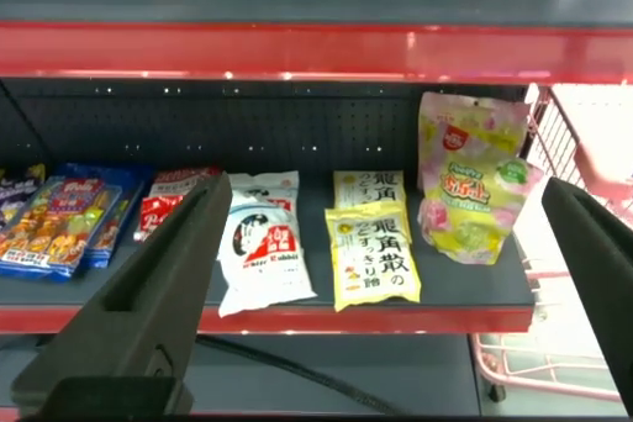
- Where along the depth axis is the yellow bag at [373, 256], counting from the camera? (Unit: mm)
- about 622 millimetres
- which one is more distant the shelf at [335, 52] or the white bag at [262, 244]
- the white bag
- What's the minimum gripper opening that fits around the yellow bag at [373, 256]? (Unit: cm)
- about 11.8 centimetres
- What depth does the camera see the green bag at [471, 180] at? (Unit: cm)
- about 56.3 centimetres
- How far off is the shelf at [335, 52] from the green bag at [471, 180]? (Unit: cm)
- about 32.3 centimetres
